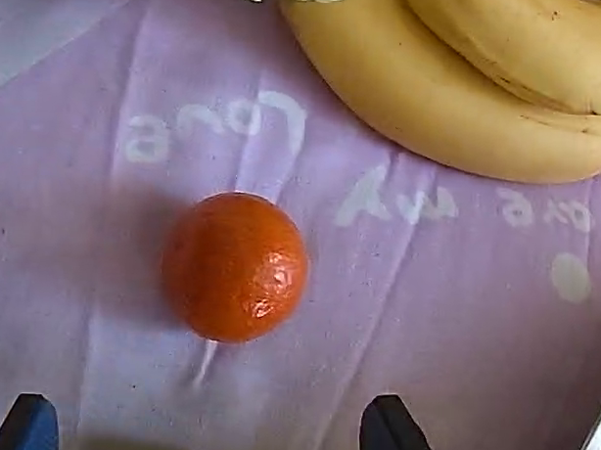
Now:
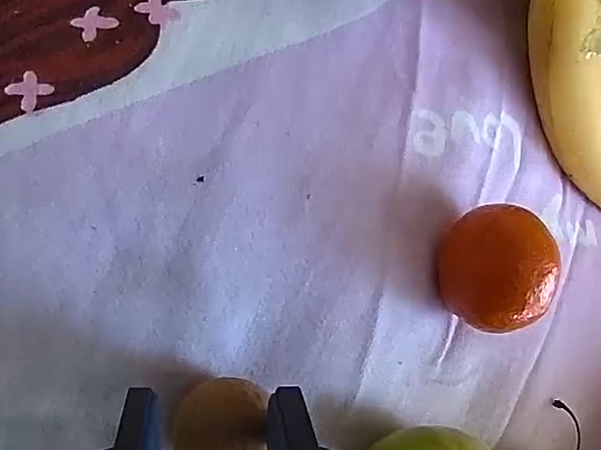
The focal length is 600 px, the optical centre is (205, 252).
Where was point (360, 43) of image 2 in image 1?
[64, 70]
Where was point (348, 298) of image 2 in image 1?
[54, 324]
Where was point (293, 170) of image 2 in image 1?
out of view
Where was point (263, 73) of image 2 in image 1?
out of view
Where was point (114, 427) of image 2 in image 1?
out of view
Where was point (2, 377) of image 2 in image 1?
out of view
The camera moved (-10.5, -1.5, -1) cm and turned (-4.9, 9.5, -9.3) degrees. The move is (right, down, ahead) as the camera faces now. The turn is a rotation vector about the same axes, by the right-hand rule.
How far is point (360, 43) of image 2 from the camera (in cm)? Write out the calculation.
Match in image 1: (64, 70)
Lens distortion: too large to triangulate
Depth ~ 16.6 cm
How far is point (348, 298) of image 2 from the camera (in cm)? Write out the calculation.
Match in image 1: (54, 324)
Lens distortion: small
Corrected for the turn = (54, 324) rotated by (4.9, -9.5, 9.3) degrees = (-62, 240)
Disparity in x = -62 - 348 = -410 px
Pixels from centre = -62 - 205 = -267 px
Depth = (focal length * move right - pixels from centre * move ahead) / disparity = (600 * (-10.5) - (-267) * (-1)) / (-410) = (-6300 - 267) / (-410) = -6567 / (-410) = 16.0 cm
